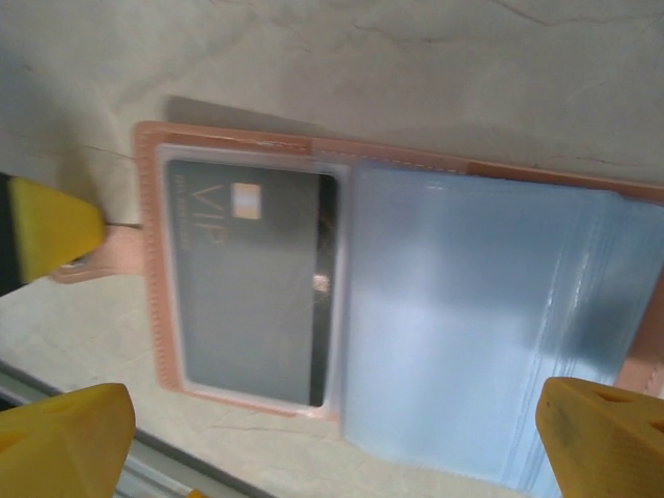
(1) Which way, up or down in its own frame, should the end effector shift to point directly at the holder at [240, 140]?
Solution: Up
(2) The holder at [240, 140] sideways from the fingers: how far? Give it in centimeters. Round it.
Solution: 3 cm to the left
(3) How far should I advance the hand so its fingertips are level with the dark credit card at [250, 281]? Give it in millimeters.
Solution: 52 mm
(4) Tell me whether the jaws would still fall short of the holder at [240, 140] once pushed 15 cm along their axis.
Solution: No
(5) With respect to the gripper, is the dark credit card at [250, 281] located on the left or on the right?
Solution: Left
